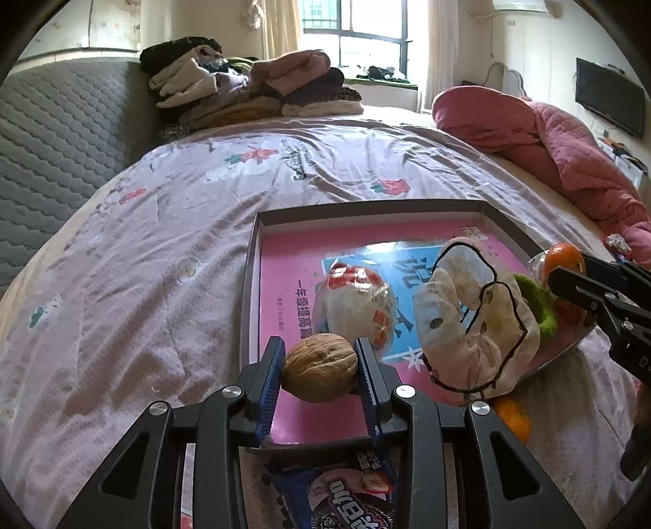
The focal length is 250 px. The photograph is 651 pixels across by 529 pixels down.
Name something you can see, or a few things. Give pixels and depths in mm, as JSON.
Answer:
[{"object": "walnut", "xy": [320, 367], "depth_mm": 97}]

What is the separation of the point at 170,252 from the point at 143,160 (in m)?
0.604

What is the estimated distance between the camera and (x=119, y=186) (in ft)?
1.425

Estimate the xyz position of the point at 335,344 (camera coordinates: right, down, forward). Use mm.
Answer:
(6, 28, 106)

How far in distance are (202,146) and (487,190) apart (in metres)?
0.701

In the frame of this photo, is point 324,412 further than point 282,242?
No

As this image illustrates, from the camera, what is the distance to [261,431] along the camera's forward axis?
0.218 feet

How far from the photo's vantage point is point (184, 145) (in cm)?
61.2

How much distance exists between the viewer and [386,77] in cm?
217.2

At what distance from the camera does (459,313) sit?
0.142m

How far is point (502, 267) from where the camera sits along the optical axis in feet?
0.462

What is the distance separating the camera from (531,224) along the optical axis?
0.990 ft

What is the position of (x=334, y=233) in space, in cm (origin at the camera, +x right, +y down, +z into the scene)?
(1.4, -5.0, 27.0)

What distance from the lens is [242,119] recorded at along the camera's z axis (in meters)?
0.932

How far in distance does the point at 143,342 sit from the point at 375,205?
0.894ft

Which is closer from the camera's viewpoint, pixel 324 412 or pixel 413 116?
pixel 324 412

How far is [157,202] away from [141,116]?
0.847 meters

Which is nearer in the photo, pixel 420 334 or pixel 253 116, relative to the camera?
pixel 420 334
